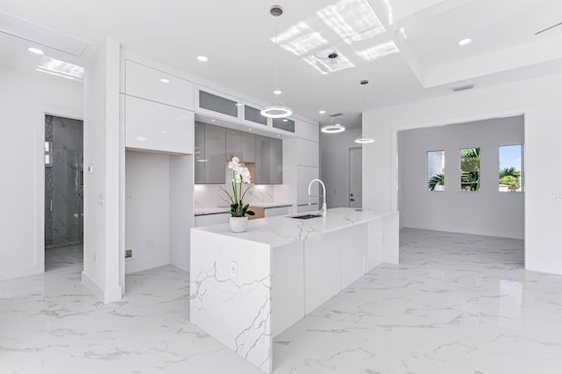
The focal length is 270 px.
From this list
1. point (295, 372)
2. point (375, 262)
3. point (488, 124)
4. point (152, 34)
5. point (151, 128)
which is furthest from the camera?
point (488, 124)

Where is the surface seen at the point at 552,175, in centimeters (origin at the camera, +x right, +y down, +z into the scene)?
(398, -17, 398)

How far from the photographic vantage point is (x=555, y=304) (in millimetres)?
2944

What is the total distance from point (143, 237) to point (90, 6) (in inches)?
114

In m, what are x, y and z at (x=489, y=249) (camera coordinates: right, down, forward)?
(4.14, 1.25, 5.43)

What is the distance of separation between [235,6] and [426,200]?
744 centimetres

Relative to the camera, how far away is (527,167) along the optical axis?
13.7ft

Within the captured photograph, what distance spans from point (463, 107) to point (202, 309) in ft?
16.6

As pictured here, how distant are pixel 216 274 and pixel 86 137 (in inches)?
107

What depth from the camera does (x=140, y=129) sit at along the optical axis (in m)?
3.33

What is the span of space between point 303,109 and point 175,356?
185 inches

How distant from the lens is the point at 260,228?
2608mm

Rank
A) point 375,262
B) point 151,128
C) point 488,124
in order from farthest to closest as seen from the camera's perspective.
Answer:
1. point 488,124
2. point 375,262
3. point 151,128

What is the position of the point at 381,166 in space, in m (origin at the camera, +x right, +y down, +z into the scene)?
(2.06, -0.43, 5.62)

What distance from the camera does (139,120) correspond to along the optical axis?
131 inches

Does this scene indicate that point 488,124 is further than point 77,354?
Yes

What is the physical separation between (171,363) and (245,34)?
305 centimetres

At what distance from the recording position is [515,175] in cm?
665

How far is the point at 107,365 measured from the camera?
6.47ft

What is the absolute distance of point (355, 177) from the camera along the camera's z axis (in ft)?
25.4

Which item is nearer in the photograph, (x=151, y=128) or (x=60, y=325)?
(x=60, y=325)

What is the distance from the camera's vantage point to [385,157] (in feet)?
18.2

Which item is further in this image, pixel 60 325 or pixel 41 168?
pixel 41 168
